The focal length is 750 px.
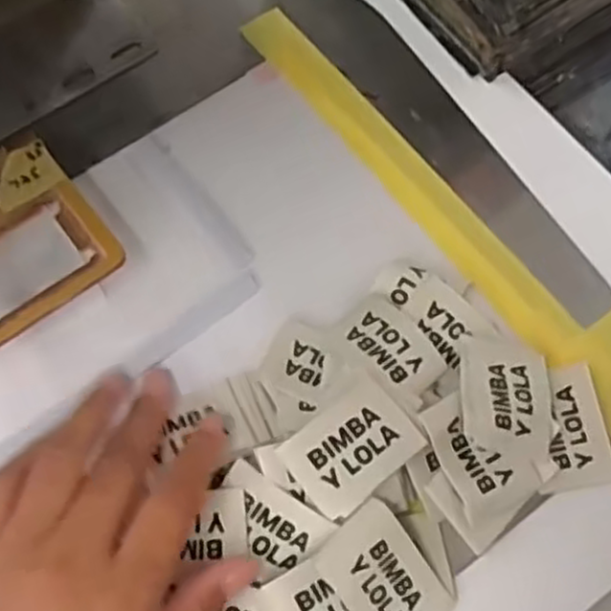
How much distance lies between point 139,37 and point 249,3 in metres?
0.08

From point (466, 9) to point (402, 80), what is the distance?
4.3 cm

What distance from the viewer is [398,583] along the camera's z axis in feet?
0.90

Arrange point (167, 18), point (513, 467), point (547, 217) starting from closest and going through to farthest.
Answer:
point (513, 467), point (547, 217), point (167, 18)

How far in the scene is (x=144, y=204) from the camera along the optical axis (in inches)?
13.63

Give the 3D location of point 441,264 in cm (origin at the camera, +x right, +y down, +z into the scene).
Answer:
(6.0, -1.8, 33.9)

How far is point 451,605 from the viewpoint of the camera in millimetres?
280

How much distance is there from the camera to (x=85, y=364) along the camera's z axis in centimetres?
31.3

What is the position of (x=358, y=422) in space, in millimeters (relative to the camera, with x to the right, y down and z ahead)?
(20, 44, 279)

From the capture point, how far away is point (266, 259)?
0.34 m

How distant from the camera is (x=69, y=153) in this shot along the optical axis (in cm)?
34.9

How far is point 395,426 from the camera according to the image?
0.28 m

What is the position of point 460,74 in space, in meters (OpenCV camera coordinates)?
(0.076, -0.114, 0.384)

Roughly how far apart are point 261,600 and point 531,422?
124mm

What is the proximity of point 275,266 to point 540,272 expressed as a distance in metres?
0.12

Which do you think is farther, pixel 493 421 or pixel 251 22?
pixel 251 22

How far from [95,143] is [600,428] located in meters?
0.26

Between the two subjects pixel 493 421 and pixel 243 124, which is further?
pixel 243 124

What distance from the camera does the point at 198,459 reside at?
27.0cm

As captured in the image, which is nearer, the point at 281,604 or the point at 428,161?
the point at 281,604

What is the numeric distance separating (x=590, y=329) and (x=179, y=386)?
177mm

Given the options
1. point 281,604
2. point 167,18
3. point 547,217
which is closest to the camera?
point 281,604

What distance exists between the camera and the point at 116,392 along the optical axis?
0.990ft
